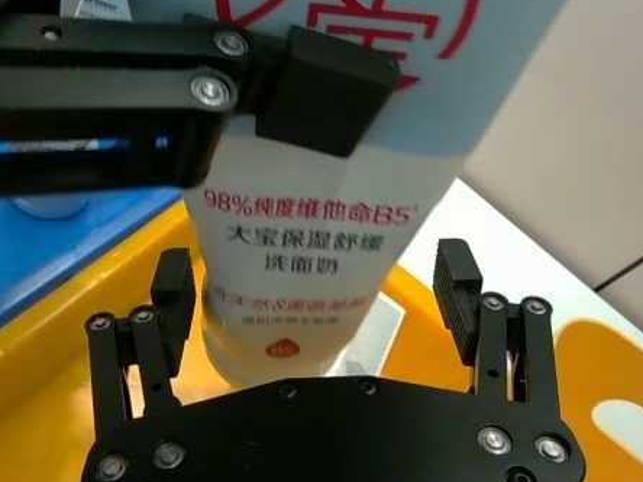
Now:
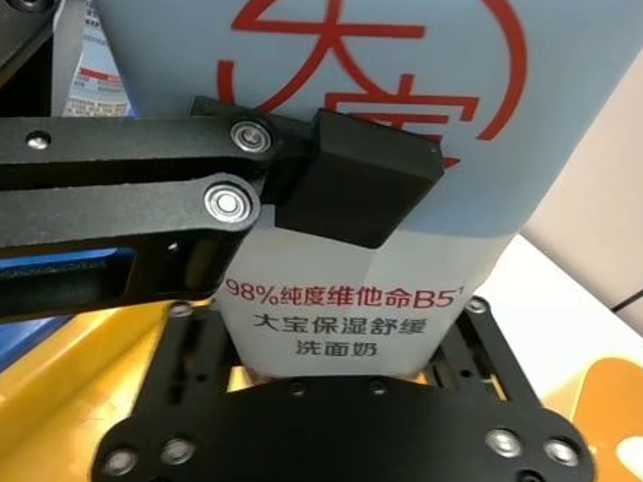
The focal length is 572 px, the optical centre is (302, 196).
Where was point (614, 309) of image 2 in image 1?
[596, 288]
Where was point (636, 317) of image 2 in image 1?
[617, 296]
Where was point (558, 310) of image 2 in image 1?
[542, 287]
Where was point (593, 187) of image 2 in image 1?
[576, 167]
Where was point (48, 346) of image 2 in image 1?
[46, 305]
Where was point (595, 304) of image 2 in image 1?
[579, 282]
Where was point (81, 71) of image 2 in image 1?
hidden
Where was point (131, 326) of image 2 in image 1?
[125, 292]
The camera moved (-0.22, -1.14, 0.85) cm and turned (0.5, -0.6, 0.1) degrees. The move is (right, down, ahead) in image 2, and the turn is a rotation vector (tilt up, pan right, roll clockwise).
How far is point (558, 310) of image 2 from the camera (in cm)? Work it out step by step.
Same point in image 1: (542, 287)
Lens distortion: small
With the camera's turn undone = (542, 287) rotated by (-0.5, 0.6, -0.1) degrees = (550, 292)
Shift in y = 292 - 310 = -18 px
Pixels from centre = 292 - 196 = 96 px
Depth = (focal length * move down - pixels from centre * move ahead) / shift = (572 * (-1.14) - 96 * 0.85) / (-18) = (-652.08 - 81.6) / (-18) = -733.68 / (-18) = 40.8 cm
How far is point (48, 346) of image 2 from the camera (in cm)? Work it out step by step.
Same point in image 1: (46, 305)
Lens distortion: small
With the camera's turn undone = (46, 305) rotated by (-0.5, 0.6, -0.1) degrees = (53, 310)
Shift in y = 310 - 346 = -36 px
Pixels from centre = 310 - 196 = 114 px
Depth = (focal length * move down - pixels from centre * move ahead) / shift = (572 * (-1.14) - 114 * 0.85) / (-36) = (-652.08 - 96.9) / (-36) = -748.98 / (-36) = 20.8 cm
